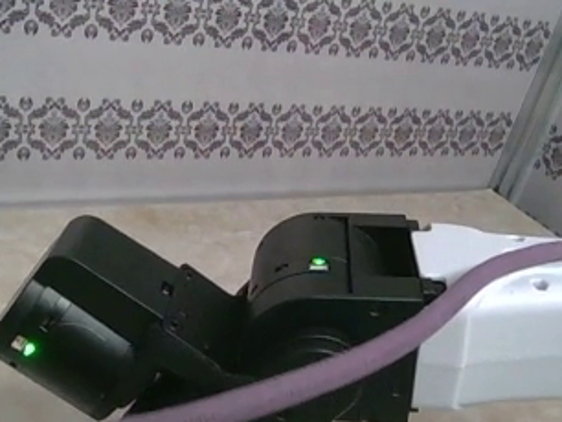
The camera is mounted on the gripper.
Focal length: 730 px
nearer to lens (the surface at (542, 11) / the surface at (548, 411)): The surface at (548, 411)
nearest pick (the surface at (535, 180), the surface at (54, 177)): The surface at (54, 177)
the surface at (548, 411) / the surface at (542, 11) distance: 592 millimeters
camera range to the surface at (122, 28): 741 millimeters
